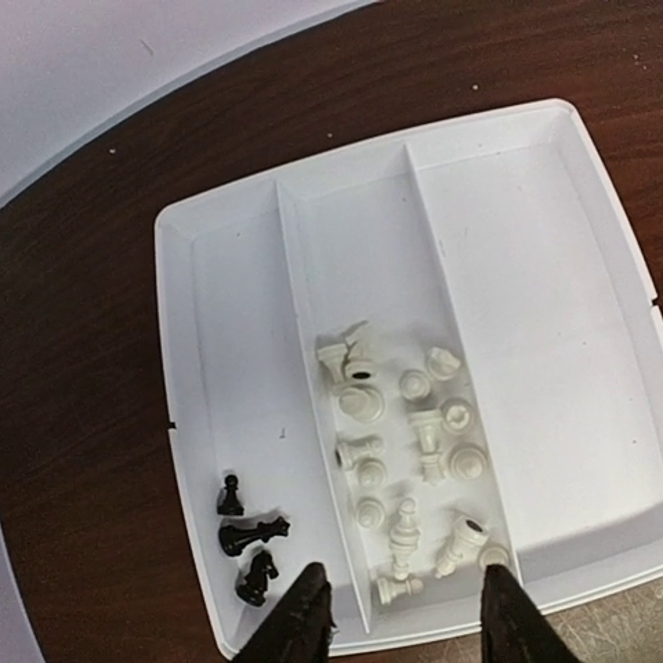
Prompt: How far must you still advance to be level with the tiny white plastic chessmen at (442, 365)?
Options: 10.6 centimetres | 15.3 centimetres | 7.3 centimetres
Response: 15.3 centimetres

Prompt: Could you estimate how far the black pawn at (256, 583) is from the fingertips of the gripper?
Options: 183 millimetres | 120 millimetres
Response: 183 millimetres

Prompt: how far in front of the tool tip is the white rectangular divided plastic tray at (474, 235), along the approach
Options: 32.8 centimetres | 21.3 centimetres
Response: 21.3 centimetres

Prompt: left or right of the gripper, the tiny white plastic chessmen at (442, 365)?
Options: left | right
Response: right

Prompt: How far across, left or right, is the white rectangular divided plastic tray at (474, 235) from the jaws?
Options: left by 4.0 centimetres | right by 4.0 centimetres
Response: right by 4.0 centimetres

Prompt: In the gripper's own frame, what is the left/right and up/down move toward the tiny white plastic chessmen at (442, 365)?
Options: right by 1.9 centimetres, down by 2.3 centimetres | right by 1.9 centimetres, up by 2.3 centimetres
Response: right by 1.9 centimetres, down by 2.3 centimetres

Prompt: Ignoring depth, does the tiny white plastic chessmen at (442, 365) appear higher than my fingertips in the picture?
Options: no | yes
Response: yes

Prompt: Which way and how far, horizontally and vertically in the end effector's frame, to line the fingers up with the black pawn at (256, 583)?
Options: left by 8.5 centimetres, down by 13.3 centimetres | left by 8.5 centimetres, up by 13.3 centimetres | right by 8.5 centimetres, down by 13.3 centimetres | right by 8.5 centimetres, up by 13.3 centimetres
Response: left by 8.5 centimetres, down by 13.3 centimetres

